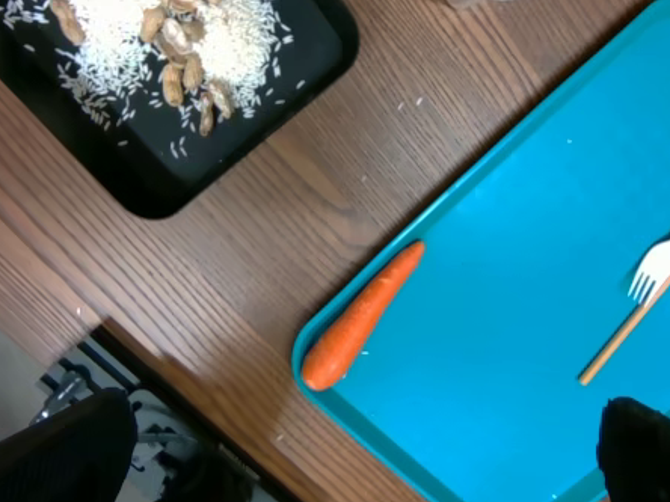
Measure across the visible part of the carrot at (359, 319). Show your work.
True size ~ 13.4 cm
Edges: (309, 387), (417, 242)
Size in the image = sqrt((417 - 309)**2 + (387 - 242)**2) = 181 px
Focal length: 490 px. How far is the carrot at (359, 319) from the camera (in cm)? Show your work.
Distance = focal length * true size / size in the image = 490 * 13.4 / 181 = 36.3 cm
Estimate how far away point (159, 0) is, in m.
0.303
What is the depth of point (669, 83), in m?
0.349
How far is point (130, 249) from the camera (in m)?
0.354
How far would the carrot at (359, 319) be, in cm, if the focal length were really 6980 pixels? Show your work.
Distance = focal length * true size / size in the image = 6980 * 13.4 / 181 = 516.8 cm
